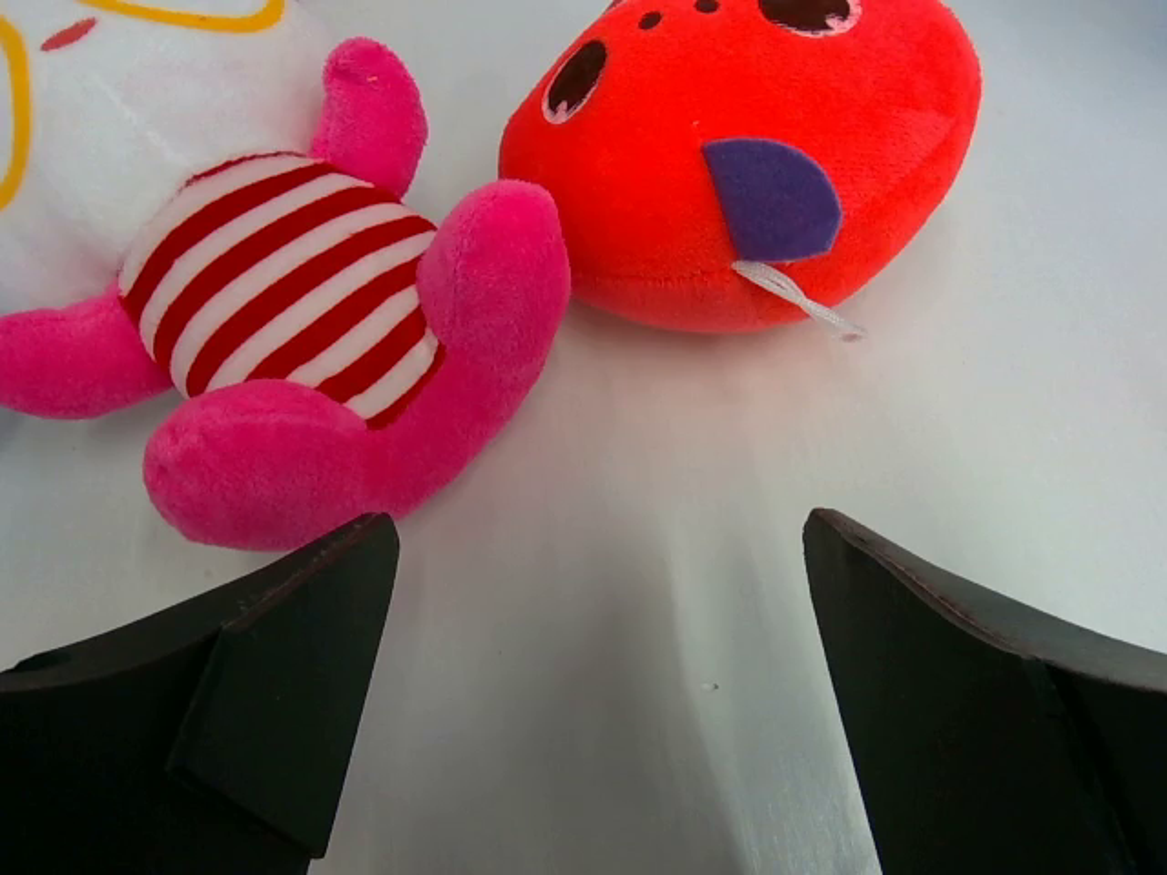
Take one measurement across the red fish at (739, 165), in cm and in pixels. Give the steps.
Actual size ≈ 12.0 cm
Opposite edges: (500, 165), (960, 165)
Apparent size = 960 − 500 = 460 px
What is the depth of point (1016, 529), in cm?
20.5
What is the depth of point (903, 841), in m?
0.101
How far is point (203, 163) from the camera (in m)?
0.168
